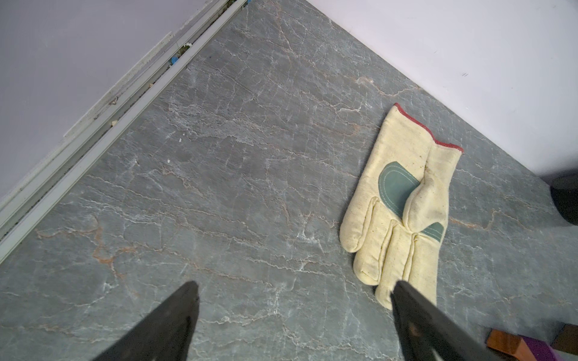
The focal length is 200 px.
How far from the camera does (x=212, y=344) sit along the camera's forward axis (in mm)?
177

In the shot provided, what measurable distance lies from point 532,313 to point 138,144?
560mm

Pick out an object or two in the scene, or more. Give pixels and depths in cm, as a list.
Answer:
- cream work glove (403,202): 26.7 cm

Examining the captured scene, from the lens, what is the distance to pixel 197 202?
203 millimetres

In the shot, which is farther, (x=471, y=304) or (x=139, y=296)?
(x=471, y=304)

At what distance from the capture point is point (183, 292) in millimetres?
85

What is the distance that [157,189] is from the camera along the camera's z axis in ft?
0.644

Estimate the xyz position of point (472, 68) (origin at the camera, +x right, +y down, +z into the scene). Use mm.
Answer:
(300, -170, 337)

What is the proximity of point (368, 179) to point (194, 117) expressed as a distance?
220 mm

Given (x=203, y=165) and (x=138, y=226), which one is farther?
(x=203, y=165)

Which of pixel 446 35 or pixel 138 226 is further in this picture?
pixel 446 35

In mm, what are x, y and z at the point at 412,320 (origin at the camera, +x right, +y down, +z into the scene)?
(47, 52, 80)

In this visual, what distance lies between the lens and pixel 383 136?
290 millimetres

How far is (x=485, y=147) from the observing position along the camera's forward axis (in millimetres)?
372

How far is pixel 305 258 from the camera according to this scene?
220mm

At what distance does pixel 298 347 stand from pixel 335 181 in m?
0.168

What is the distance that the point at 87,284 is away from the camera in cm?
16.3

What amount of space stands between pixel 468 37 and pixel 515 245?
317mm
